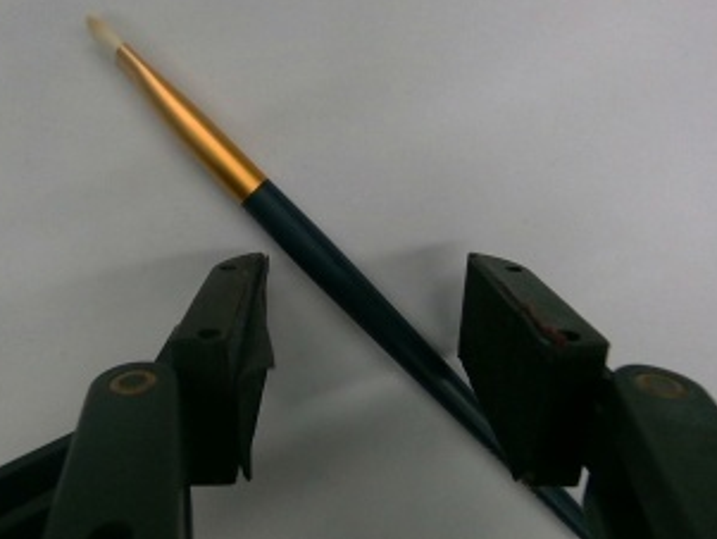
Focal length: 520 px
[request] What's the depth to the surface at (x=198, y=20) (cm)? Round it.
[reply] around 10 cm
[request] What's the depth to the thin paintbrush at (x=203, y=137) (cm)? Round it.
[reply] around 10 cm
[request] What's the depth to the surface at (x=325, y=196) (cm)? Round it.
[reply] around 10 cm
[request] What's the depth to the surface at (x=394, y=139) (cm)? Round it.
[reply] around 10 cm
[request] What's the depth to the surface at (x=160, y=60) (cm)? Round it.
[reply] around 10 cm
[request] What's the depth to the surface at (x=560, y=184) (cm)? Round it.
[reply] around 11 cm
